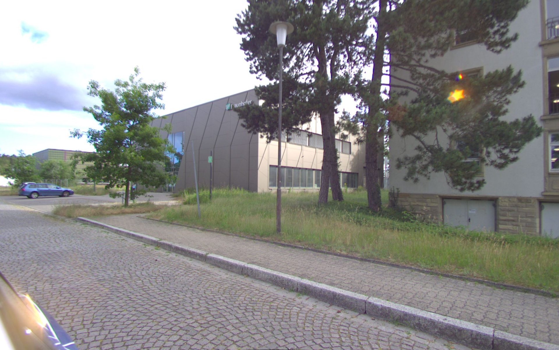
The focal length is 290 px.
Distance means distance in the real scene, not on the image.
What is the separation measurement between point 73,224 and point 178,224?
4.71 metres

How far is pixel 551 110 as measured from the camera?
13.6 metres

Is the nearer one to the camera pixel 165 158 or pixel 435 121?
pixel 435 121

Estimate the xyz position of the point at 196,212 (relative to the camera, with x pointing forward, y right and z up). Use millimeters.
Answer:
(10478, -2821, -1354)

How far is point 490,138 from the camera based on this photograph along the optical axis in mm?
10475

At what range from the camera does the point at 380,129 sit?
8.87m

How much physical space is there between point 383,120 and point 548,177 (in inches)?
428

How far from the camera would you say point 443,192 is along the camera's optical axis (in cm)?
1636

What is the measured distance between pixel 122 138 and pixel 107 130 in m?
0.78

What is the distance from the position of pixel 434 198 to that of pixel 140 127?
55.1 feet

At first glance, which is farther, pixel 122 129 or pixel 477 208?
pixel 477 208

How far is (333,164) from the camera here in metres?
17.6

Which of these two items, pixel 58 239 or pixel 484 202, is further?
pixel 484 202

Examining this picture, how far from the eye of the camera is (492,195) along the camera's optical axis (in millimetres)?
14891

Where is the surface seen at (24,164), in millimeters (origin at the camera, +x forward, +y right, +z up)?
(36610, -31529, 1135)

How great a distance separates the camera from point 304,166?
31869 millimetres

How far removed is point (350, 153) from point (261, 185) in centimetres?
1815

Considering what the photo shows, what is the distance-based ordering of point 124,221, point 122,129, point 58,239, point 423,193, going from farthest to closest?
point 423,193
point 122,129
point 124,221
point 58,239

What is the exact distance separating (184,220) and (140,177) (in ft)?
20.5

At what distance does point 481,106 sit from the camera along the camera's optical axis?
35.4 ft

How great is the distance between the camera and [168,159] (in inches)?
625

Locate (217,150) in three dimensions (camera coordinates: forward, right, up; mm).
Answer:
(30379, -6086, 2353)

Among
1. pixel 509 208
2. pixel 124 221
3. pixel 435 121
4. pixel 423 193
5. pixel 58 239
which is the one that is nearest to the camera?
pixel 58 239
